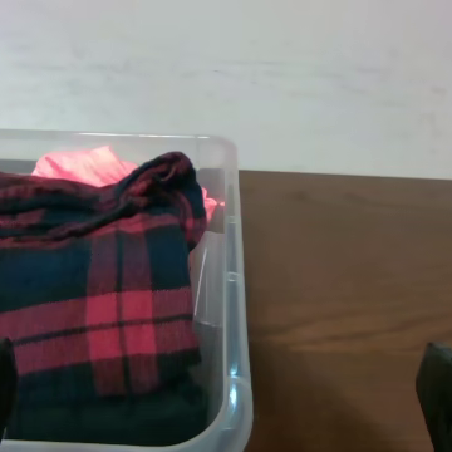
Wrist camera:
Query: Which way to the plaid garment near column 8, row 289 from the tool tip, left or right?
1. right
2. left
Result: 2
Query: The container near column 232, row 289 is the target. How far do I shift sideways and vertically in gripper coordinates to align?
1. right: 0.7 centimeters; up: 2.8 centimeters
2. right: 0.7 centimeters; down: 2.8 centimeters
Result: 2
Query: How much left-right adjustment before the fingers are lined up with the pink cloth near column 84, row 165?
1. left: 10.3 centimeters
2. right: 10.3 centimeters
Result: 1
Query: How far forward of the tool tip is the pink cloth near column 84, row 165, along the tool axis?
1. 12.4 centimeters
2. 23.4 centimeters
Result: 2
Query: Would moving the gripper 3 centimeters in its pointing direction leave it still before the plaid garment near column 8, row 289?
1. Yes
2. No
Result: 1
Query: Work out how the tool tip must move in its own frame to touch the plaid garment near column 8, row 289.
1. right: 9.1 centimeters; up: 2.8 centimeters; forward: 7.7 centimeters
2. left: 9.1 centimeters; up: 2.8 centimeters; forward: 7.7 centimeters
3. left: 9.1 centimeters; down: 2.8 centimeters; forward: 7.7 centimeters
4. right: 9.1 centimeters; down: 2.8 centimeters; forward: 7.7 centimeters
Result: 3
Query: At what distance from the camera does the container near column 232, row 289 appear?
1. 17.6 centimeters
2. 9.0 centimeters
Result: 1
